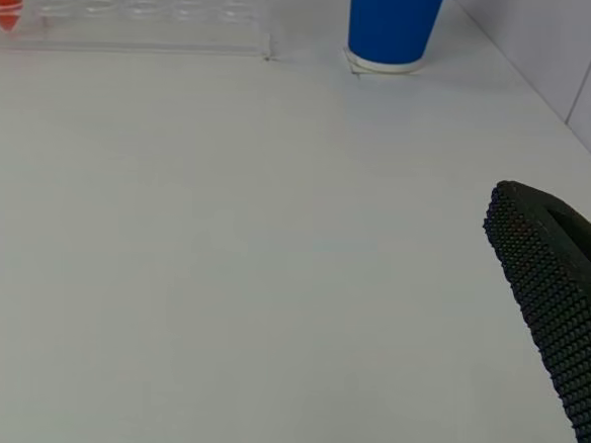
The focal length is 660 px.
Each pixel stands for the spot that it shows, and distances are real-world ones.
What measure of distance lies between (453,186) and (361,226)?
75mm

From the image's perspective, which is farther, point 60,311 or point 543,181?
point 543,181

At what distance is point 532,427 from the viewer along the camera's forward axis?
10.71 inches

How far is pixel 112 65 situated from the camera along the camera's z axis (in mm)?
491

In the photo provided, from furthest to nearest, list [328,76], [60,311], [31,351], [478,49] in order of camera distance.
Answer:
[478,49]
[328,76]
[60,311]
[31,351]

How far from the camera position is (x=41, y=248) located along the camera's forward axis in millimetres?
317

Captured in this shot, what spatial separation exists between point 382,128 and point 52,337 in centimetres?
26.7

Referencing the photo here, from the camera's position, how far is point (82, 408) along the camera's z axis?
0.247m

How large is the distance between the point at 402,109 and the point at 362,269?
0.183 m

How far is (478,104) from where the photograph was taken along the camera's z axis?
19.71 inches

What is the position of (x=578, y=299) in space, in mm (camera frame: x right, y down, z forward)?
(40, 11, 103)

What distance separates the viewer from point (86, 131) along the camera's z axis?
411mm

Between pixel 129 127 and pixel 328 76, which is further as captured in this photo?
pixel 328 76

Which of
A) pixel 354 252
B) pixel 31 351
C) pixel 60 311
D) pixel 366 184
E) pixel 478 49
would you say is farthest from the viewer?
pixel 478 49

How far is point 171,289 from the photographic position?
0.307 metres

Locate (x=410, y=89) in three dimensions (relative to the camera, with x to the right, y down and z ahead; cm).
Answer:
(8.2, -9.7, 50.8)

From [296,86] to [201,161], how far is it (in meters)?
0.127

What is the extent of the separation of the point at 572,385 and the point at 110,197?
0.294 m

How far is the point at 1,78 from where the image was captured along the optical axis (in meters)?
0.458

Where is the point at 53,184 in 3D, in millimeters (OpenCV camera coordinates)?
(-138, -21, 361)

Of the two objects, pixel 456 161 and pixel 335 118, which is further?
pixel 335 118

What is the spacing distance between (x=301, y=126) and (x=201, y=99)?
75 mm

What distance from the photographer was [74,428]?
0.239 metres
